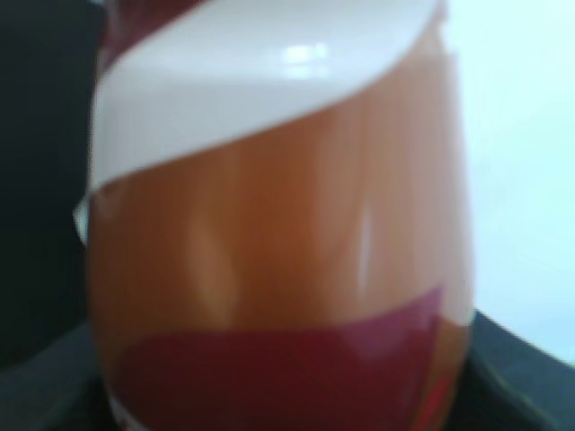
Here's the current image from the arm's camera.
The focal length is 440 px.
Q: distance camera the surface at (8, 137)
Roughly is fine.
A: 28cm.
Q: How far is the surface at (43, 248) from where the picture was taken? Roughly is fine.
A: 24cm.
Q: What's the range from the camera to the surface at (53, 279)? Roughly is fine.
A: 23cm.
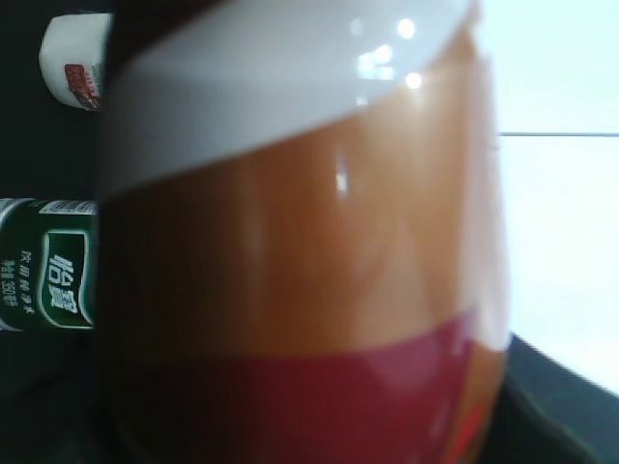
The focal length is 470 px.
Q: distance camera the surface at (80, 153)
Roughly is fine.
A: 24cm.
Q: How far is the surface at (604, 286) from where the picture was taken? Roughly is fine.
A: 32cm.
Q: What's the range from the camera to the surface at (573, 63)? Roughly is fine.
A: 34cm.
